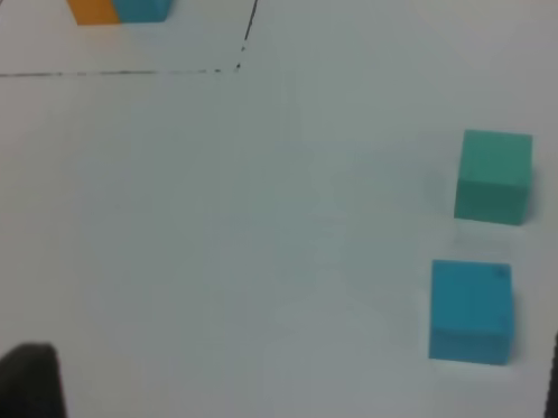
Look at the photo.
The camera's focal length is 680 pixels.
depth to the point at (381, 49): 52.9 cm
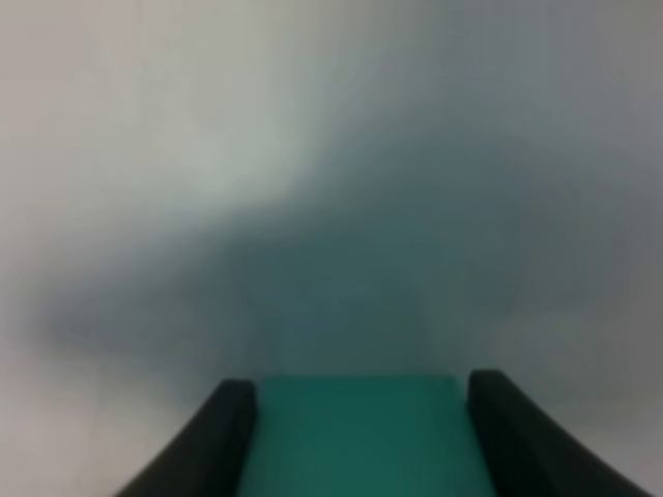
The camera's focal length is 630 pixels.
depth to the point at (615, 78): 11.0 cm
